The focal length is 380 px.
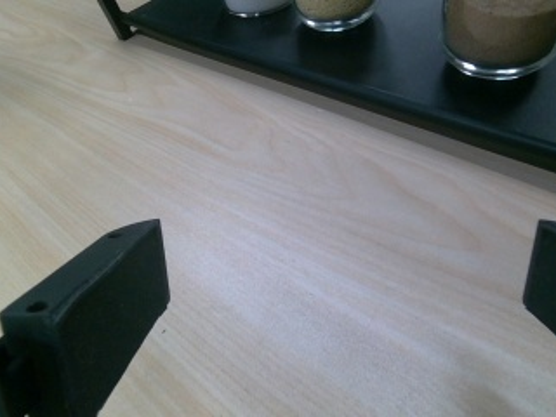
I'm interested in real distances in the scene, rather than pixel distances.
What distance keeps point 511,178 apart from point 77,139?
226mm

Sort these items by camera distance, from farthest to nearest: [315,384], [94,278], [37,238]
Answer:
[37,238], [315,384], [94,278]

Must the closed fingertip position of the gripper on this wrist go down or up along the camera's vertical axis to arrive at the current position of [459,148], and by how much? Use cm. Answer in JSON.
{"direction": "up", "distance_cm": 3.3}

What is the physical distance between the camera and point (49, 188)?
0.665 ft

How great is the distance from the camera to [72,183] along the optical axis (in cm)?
20.2

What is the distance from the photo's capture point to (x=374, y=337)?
0.118m

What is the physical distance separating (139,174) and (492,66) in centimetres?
17.3

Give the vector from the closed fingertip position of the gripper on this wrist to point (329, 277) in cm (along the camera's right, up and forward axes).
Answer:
(0.0, -1.8, 2.5)

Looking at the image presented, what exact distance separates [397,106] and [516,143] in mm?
53

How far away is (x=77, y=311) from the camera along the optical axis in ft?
0.209

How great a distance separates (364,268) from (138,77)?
206mm

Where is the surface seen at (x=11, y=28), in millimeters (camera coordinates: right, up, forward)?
(-241, 164, 364)

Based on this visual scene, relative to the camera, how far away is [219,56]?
0.238m

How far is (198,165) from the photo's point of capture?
19.0 cm

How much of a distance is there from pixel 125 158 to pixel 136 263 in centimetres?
13.9

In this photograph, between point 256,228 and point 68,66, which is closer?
point 256,228

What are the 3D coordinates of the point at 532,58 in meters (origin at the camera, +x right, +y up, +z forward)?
(0.111, 0.066, 0.155)

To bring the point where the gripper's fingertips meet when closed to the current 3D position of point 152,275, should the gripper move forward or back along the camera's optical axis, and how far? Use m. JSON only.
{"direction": "back", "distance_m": 0.024}

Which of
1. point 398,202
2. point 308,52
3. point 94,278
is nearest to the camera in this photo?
point 94,278

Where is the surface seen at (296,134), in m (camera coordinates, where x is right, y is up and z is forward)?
(0.010, 0.037, 0.189)

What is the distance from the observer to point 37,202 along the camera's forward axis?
0.197 meters

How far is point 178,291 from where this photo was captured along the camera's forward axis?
146mm

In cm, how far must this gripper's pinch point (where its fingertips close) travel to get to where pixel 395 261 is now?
3.5

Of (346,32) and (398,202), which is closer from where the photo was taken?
(398,202)

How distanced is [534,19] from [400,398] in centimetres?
15.2

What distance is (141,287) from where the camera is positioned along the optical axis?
83 millimetres

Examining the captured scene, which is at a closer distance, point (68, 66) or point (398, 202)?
point (398, 202)
